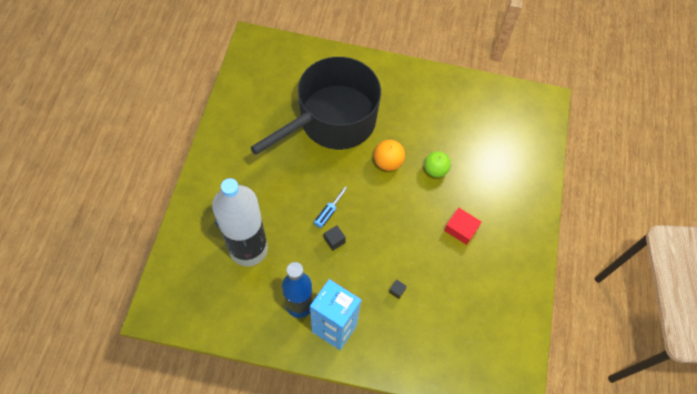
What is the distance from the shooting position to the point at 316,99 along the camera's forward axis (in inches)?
64.00

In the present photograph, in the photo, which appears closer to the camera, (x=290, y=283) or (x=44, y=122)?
(x=290, y=283)

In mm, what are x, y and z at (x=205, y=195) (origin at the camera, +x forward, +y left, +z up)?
(1496, 339, 2)

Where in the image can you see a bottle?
[298, 291]

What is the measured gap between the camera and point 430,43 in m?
2.863

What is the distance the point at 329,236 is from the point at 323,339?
0.754 feet

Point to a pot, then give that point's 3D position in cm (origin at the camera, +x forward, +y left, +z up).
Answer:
(334, 102), at (162.3, 3.6, 24.3)

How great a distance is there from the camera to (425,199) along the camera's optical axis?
4.960 feet

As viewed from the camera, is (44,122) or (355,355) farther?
(44,122)

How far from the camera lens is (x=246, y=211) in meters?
1.208

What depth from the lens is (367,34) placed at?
2873 millimetres

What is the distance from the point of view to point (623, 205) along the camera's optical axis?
2.526 m

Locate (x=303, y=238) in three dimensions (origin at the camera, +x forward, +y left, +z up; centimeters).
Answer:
(145.6, 10.5, -9.6)

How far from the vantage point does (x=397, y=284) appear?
4.538ft

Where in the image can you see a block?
[462,225]

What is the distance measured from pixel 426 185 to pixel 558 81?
1552mm

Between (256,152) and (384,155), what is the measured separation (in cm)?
30.4

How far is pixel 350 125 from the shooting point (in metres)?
1.469

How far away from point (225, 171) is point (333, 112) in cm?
31.2

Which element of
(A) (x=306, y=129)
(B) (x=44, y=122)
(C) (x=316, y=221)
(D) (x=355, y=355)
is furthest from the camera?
(B) (x=44, y=122)
